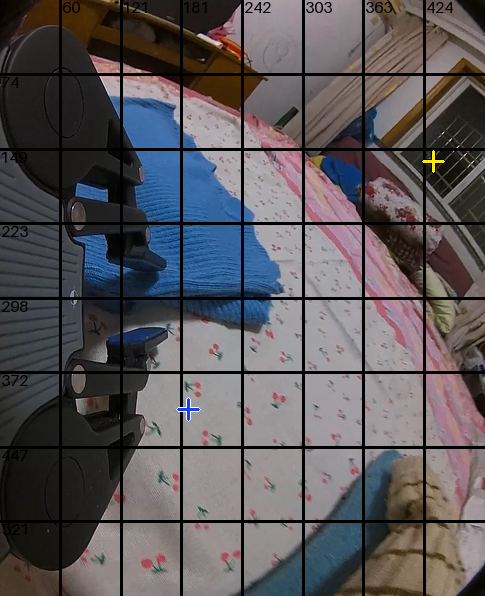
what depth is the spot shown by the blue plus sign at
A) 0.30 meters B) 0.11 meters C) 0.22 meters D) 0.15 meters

D) 0.15 meters

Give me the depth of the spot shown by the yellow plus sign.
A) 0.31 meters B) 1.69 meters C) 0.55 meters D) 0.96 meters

B) 1.69 meters

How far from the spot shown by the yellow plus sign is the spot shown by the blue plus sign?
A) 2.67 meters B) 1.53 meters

A) 2.67 meters

